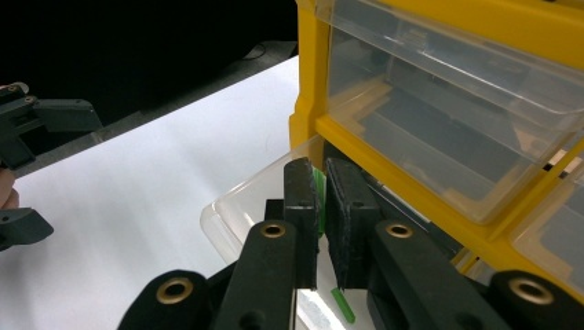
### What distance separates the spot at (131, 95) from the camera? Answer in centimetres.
104.3 centimetres

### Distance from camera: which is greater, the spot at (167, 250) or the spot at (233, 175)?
the spot at (233, 175)

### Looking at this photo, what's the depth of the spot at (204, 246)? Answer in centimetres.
27.6 centimetres

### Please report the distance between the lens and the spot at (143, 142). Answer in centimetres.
37.7 centimetres

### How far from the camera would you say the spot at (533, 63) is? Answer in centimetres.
8.8 centimetres

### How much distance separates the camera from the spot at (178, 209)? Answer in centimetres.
30.5 centimetres

